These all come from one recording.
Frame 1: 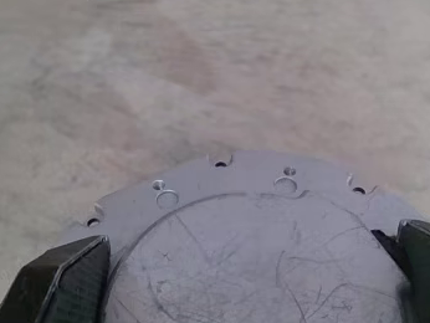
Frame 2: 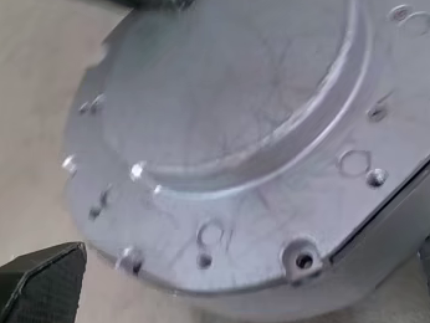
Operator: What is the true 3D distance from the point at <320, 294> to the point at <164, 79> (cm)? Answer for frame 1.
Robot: 13.3
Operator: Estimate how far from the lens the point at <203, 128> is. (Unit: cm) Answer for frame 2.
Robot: 9.6
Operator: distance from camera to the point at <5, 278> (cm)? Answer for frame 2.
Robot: 7.3
